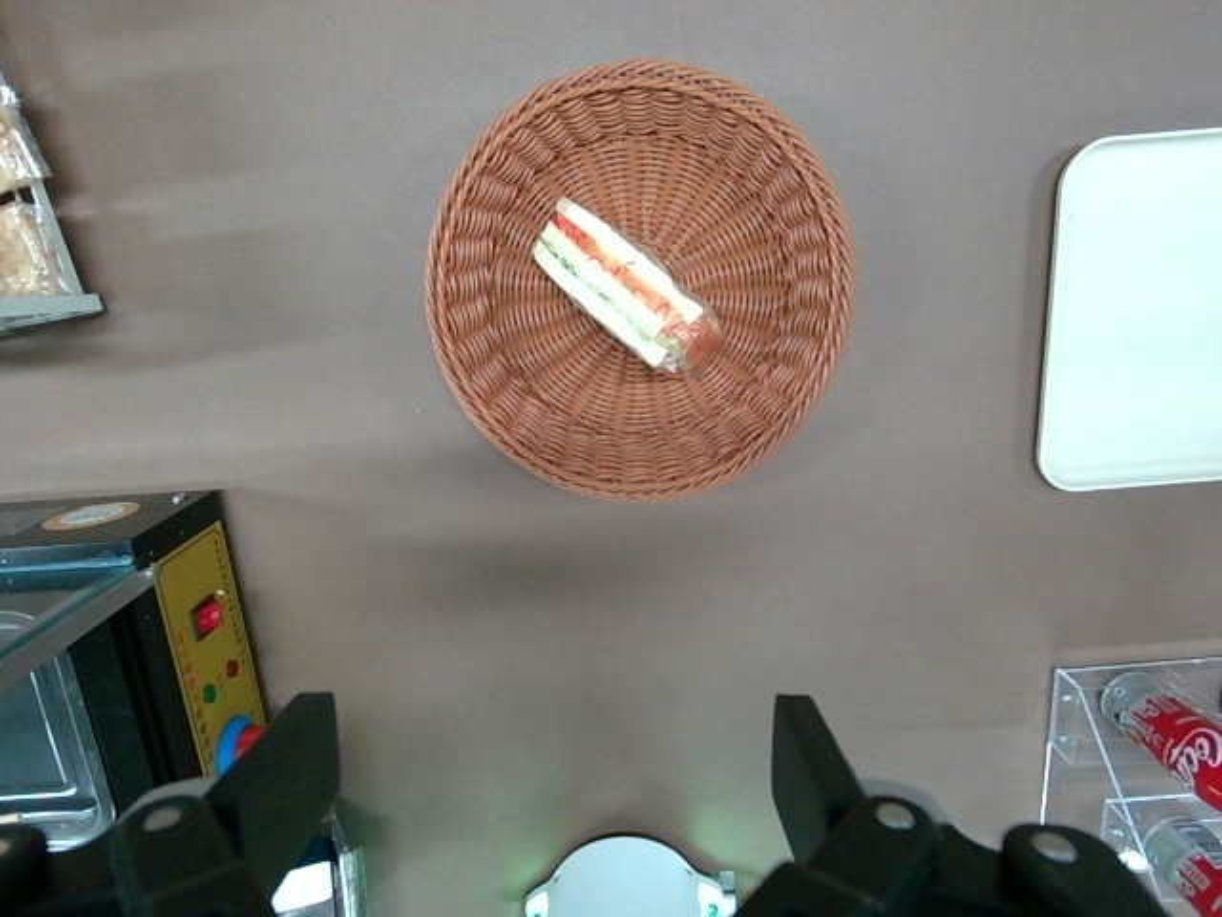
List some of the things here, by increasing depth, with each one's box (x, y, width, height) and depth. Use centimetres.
- wrapped sandwich: [533, 199, 191, 175]; 46.9 cm
- gray display rack: [0, 181, 103, 157]; 49.0 cm
- black yellow toaster oven: [0, 491, 265, 357]; 49.3 cm
- round wicker basket: [426, 61, 427, 440]; 52.0 cm
- red soda bottle: [1100, 672, 122, 138]; 56.2 cm
- white tray: [1037, 128, 185, 363]; 57.7 cm
- clear acrylic rack: [1041, 657, 181, 260]; 68.0 cm

